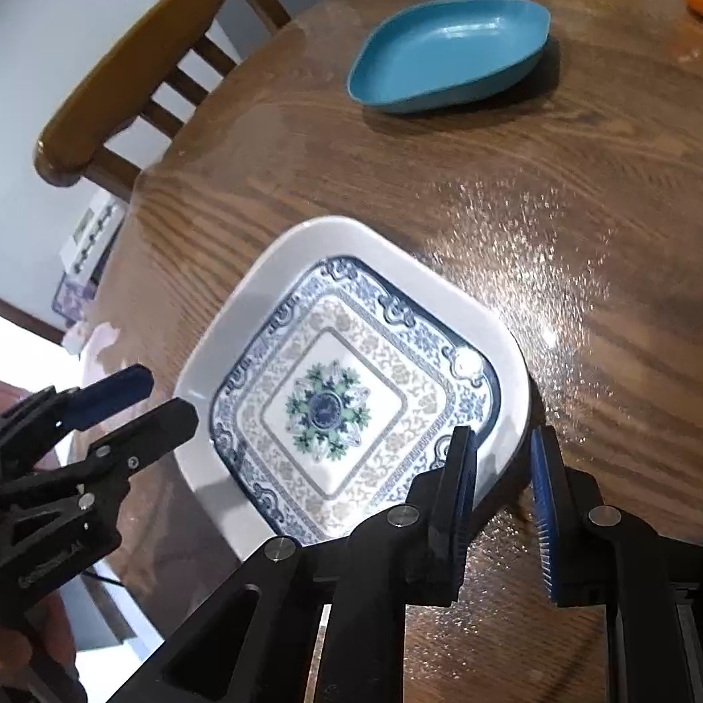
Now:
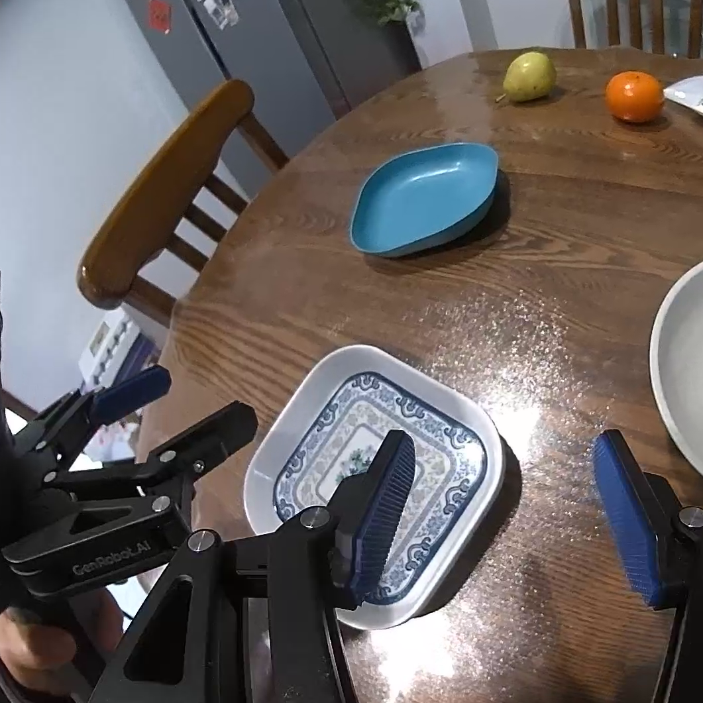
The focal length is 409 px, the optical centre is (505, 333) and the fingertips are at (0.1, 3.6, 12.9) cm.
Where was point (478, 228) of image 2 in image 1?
[517, 89]
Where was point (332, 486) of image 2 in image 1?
[282, 413]
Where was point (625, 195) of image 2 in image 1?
out of view
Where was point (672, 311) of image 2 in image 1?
out of view
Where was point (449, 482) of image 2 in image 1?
[442, 426]
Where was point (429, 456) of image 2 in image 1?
[416, 386]
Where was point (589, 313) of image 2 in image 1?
[657, 215]
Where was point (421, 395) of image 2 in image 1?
[415, 296]
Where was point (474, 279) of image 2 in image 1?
[504, 149]
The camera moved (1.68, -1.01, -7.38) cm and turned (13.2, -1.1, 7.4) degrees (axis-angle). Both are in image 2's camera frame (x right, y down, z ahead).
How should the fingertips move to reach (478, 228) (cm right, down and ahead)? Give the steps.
Same point in image 1: (517, 89)
Lens distortion: too large to triangulate
Depth by eye ≈ 32.3 cm
Right of the camera ≈ -2.2 cm
Down from the camera ≈ -8.5 cm
From the fingertips = (right, down, depth) - fingertips = (-2.2, -8.5, 32.3) - (0.1, 3.6, 12.9) = (-2.3, -12.1, 19.4) cm
If I closed now, would that point be between the fingertips? no
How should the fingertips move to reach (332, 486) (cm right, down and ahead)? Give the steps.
Same point in image 1: (282, 413)
Lens distortion: too large to triangulate
Depth by eye ≈ 22.4 cm
Right of the camera ≈ -10.7 cm
Down from the camera ≈ 9.5 cm
From the fingertips = (right, down, depth) - fingertips = (-10.7, 9.5, 22.4) - (0.1, 3.6, 12.9) = (-10.8, 5.9, 9.5) cm
If I closed now, would that point be between the fingertips? no
